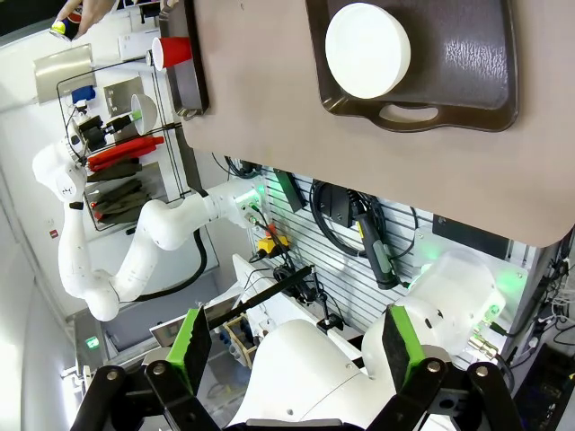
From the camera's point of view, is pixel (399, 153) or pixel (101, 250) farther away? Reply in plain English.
pixel (101, 250)
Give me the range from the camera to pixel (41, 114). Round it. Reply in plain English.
About 2.7 m.
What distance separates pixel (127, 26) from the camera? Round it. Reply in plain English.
Pixel (127, 26) sits about 2.8 m away.
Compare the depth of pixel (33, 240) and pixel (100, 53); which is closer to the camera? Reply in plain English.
That's pixel (100, 53).
